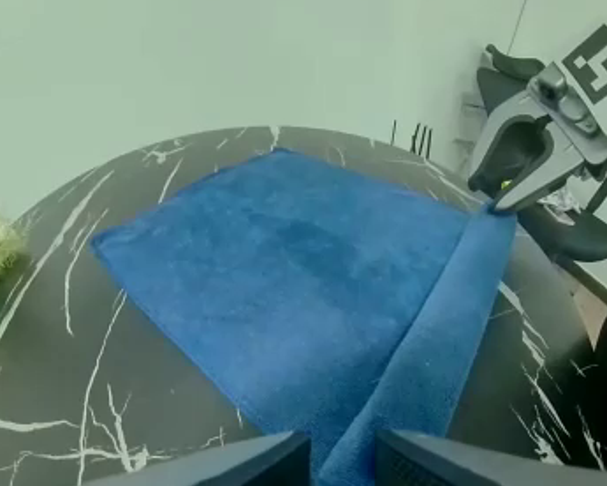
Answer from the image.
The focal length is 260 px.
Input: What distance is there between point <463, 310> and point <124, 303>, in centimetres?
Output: 26.8cm
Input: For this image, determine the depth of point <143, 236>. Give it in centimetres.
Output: 26.8cm
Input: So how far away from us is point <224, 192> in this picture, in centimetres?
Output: 32.7cm
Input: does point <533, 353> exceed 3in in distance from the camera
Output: yes
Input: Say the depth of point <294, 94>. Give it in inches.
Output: 36.2in
